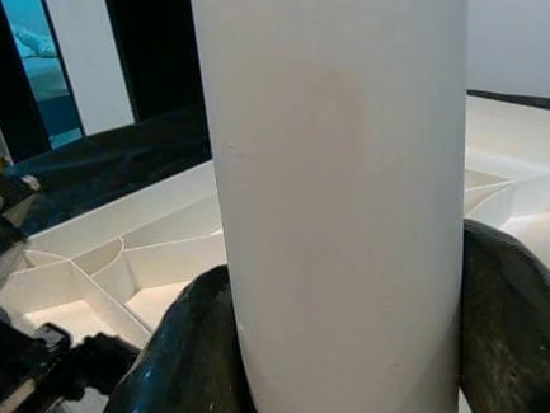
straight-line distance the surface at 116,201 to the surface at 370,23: 0.314m
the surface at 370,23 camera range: 0.058m
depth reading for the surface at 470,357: 0.073m
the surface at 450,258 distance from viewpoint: 0.070m
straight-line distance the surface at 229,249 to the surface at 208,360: 0.015m
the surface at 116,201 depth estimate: 0.348m
